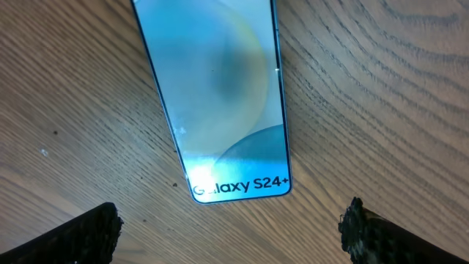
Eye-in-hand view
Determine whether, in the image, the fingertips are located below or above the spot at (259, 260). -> above
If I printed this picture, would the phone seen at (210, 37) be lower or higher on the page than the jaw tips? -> higher
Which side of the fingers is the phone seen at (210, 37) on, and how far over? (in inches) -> left by 0.5 in
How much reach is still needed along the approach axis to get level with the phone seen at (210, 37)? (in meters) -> 0.069 m
